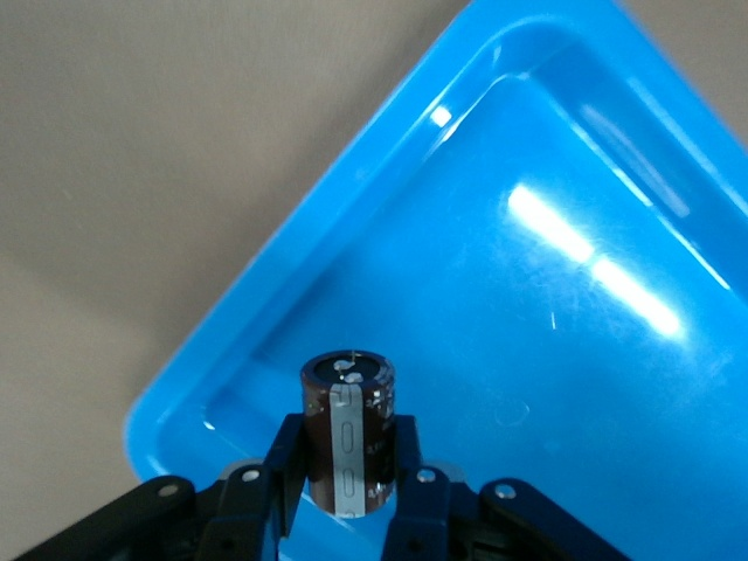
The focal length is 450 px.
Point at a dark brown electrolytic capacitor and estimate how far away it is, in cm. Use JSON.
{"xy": [348, 385], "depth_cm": 14.0}
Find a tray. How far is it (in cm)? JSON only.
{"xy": [526, 234], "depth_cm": 18.8}
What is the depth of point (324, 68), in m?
0.174
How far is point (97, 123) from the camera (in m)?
0.183
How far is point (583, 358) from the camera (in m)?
0.204
